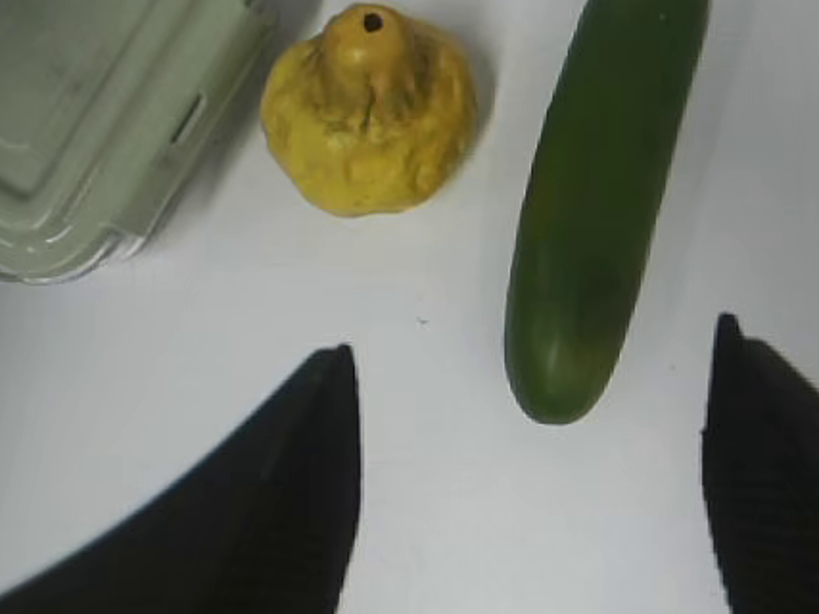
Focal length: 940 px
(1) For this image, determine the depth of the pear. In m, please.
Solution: 0.290
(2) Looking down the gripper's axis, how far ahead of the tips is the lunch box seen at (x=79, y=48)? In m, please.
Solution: 0.205
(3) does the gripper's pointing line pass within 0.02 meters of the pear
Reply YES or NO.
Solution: NO.
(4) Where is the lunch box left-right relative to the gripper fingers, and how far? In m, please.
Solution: left 0.143
